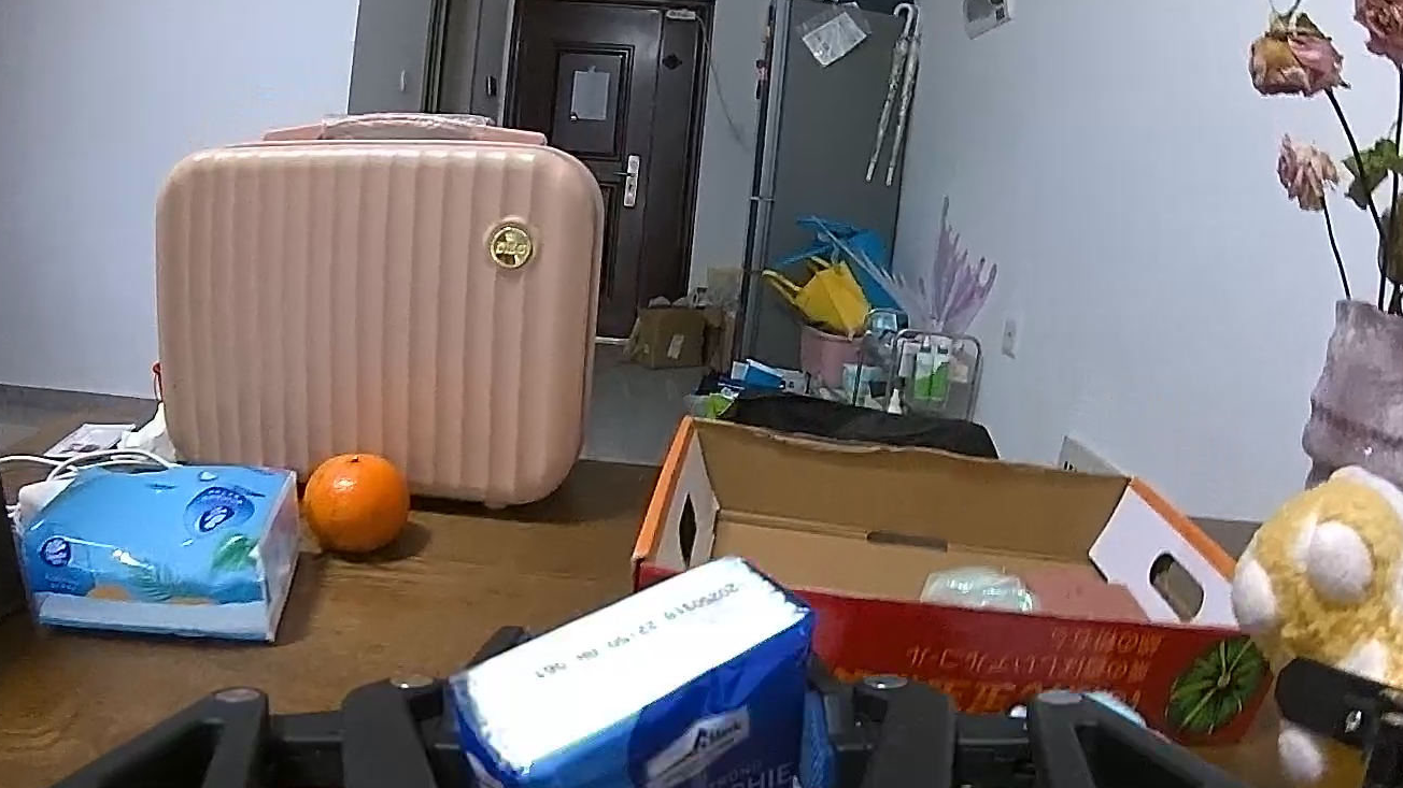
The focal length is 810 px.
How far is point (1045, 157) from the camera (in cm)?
164.9
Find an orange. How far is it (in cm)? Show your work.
Location: (354, 499)
Endpoints: (356, 454), (356, 553)
Apparent size = 553 - 454 = 99 px
Physical size ≈ 5.7 cm
Distance = focal length × physical size / apparent size = 810 × 5.7 / 99 = 46.6 cm
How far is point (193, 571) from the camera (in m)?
0.324
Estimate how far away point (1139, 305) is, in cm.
124.9
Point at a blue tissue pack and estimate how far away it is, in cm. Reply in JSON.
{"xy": [641, 732], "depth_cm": 9.8}
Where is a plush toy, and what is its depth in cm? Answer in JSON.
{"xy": [1334, 576], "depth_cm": 15.7}
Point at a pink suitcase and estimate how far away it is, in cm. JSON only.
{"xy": [366, 285], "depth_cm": 46.7}
